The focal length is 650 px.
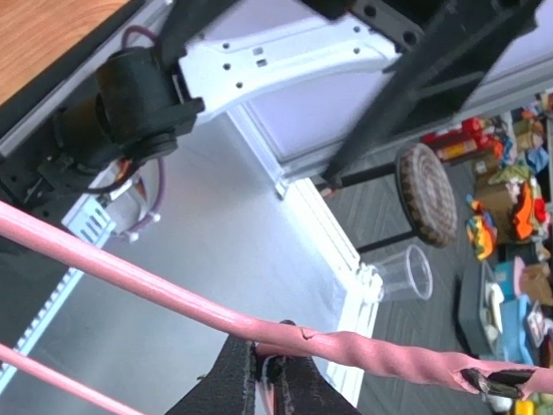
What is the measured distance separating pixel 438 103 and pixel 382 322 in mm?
2730

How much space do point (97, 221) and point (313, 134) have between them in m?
0.376

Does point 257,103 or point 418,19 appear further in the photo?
point 257,103

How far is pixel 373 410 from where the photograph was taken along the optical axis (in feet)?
8.674

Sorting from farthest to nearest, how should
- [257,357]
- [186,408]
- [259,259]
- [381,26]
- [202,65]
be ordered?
[259,259], [202,65], [381,26], [257,357], [186,408]

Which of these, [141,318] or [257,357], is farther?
[141,318]

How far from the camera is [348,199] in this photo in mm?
2930

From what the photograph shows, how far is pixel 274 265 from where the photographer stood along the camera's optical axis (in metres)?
0.857

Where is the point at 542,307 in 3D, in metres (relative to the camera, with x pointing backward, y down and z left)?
(-4.203, 0.651, -1.731)

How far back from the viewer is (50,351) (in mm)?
535

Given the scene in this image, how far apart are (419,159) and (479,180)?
258.1 centimetres

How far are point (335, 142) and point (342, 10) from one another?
2.096 ft

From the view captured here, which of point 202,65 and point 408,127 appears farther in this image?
point 202,65

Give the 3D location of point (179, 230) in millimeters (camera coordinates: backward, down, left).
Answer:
(-721, 26, 107)

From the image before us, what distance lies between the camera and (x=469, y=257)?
13.590 ft

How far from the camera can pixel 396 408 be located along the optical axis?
2828mm

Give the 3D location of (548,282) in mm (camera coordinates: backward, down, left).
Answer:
(-4277, 496, -1797)

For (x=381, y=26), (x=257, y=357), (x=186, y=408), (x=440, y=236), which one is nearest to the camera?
(x=186, y=408)

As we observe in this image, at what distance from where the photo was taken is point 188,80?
1.749ft

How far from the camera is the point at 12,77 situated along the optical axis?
595 mm

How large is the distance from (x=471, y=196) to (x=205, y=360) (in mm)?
3816

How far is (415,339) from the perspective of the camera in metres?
3.132

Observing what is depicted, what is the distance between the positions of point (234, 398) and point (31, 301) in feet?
1.589
